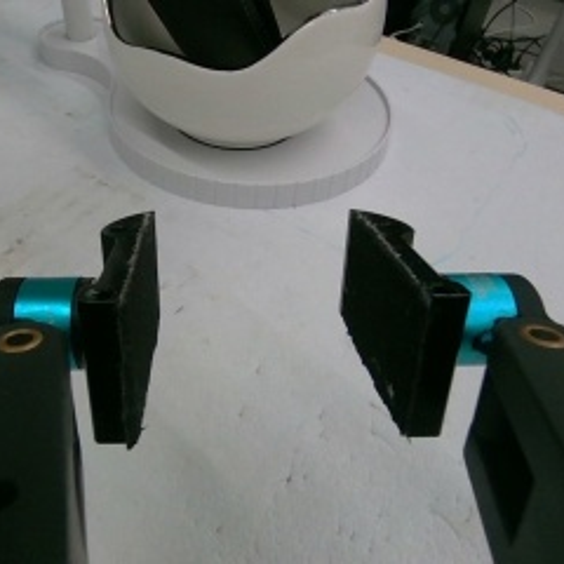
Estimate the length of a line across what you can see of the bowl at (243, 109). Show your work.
Physical size ≈ 11.5 cm
Edge pixels: (118, 74), (365, 74)
Size in the image = 365 − 118 = 247 px
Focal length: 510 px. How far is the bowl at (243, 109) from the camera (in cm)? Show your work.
Distance from the camera = focal length × physical size ÷ size in the image = 510 × 11.5 ÷ 247 = 23.7 cm
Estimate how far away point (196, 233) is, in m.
0.245
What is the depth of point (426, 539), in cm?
15.6
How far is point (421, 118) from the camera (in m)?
0.319
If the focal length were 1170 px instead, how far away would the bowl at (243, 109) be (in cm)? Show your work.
Distance from the camera = focal length × physical size ÷ size in the image = 1170 × 11.5 ÷ 247 = 54.5 cm
